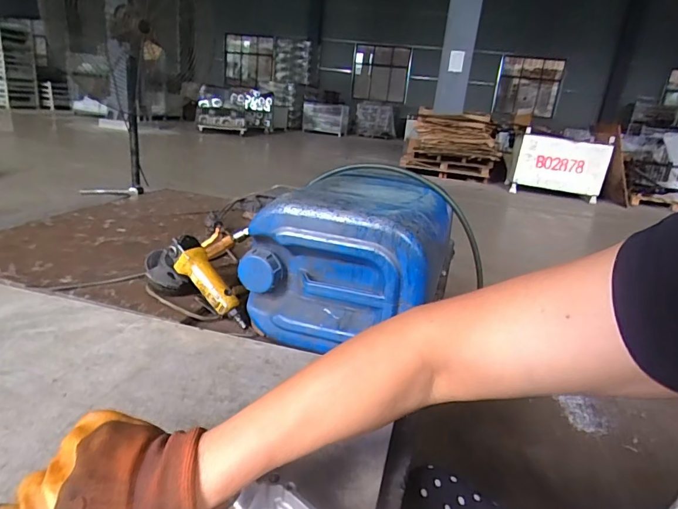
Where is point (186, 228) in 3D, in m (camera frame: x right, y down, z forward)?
(-0.434, -0.073, 1.231)

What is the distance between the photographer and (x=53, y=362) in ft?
1.883

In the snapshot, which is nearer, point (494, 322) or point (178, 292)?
point (494, 322)

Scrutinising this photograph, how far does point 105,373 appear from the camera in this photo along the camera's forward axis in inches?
22.21

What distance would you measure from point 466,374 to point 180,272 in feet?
1.927

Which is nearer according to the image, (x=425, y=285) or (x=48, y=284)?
(x=425, y=285)

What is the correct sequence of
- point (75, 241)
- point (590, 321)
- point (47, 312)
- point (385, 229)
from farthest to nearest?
point (75, 241) > point (47, 312) > point (385, 229) > point (590, 321)

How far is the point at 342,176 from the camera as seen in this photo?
0.866 meters

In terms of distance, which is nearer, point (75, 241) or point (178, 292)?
point (178, 292)

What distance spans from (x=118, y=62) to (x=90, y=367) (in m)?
1.846

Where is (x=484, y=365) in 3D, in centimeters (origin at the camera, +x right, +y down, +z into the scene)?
(9.5, 7.3, 28.3)

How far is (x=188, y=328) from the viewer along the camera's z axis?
27.07 inches

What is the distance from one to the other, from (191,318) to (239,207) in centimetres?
75.5

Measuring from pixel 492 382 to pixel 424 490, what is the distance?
274mm

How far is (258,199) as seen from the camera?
140.1 centimetres

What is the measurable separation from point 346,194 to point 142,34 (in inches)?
66.49

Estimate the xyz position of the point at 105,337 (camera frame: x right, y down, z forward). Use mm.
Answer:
(-345, 123, 639)

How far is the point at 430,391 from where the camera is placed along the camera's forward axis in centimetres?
33.3

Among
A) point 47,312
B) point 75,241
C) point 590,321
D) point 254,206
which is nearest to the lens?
point 590,321

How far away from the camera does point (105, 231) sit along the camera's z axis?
108.9cm

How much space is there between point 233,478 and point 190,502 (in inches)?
1.21

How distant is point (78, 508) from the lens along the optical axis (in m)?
0.286

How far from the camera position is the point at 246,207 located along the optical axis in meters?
1.424
